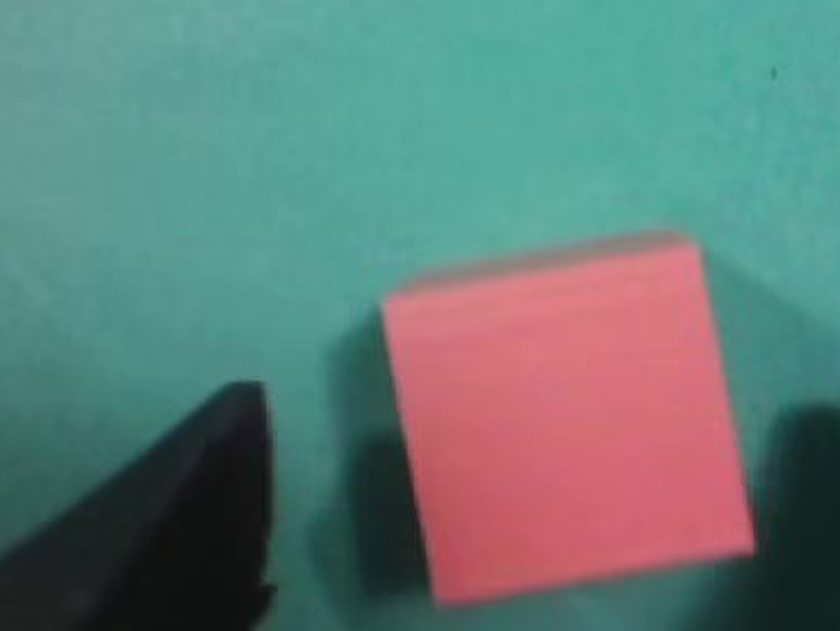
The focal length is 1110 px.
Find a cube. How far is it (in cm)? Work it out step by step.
Location: (563, 415)
Endpoints: (407, 447), (727, 391)
Size in pixels = √((727 - 407)² + (447 - 391)²) = 325 px
Physical size ≈ 3.2 cm
Distance = focal length · physical size / size in pixels = 1110 · 3.2 / 325 = 10.9 cm
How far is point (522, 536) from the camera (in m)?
0.109
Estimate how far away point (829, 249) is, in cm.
13.7
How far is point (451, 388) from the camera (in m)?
0.110
